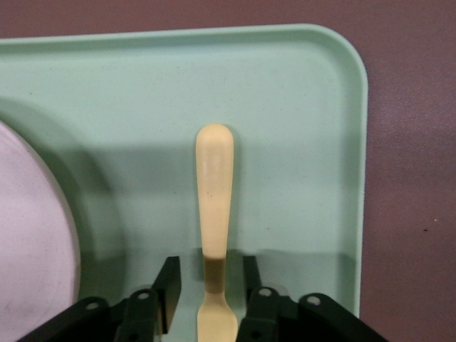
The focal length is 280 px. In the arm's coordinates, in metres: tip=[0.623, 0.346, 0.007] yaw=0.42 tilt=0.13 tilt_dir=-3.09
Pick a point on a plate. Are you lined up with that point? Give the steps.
Plate: at (38, 240)
Where the gripper would land: (211, 272)
Offset right in the picture: about -0.109 m
Offset up in the picture: about 0.018 m
Picture right, in the arm's axes = (cos(yaw), sin(yaw)) = (cos(0.42), sin(0.42)) = (0.913, 0.408)
Picture up, in the arm's axes = (-sin(yaw), cos(yaw)) = (-0.408, 0.913)
Move = offset right * picture right + offset up * picture up = -0.109 * (0.913, 0.408) + 0.018 * (-0.408, 0.913) = (-0.107, -0.028) m
New position = tip + move = (0.623, 0.346) + (-0.107, -0.028) = (0.516, 0.318) m
Distance to move = sqrt((-0.107)^2 + (-0.028)^2) = 0.111 m
Lined up (within 0.02 m)? 0.111 >= 0.02, so no
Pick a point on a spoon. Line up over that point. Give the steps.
Spoon: at (217, 322)
Where the gripper would land: (211, 272)
Offset right in the picture: about 0.003 m
Offset up in the picture: about -0.027 m
Picture right, in the arm's axes = (cos(yaw), sin(yaw)) = (cos(0.42), sin(0.42)) = (0.913, 0.408)
Picture up, in the arm's axes = (-sin(yaw), cos(yaw)) = (-0.408, 0.913)
Move = offset right * picture right + offset up * picture up = 0.003 * (0.913, 0.408) + (-0.027) * (-0.408, 0.913) = (0.014, -0.023) m
New position = tip + move = (0.623, 0.346) + (0.014, -0.023) = (0.637, 0.323) m
Distance to move = sqrt(0.014^2 + (-0.023)^2) = 0.027 m
Lined up already (within 0.02 m)? 0.027 >= 0.02, so no
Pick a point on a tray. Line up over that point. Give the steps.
Tray: at (111, 107)
Where the gripper would land: (211, 272)
Offset right in the picture: about -0.059 m
Offset up in the picture: about 0.100 m
Picture right, in the arm's axes = (cos(yaw), sin(yaw)) = (cos(0.42), sin(0.42)) = (0.913, 0.408)
Picture up, in the arm's axes = (-sin(yaw), cos(yaw)) = (-0.408, 0.913)
Move = offset right * picture right + offset up * picture up = -0.059 * (0.913, 0.408) + 0.100 * (-0.408, 0.913) = (-0.095, 0.067) m
New position = tip + move = (0.623, 0.346) + (-0.095, 0.067) = (0.528, 0.413) m
Distance to move = sqrt((-0.095)^2 + 0.067^2) = 0.116 m
Lined up already (within 0.02 m)? 0.116 >= 0.02, so no
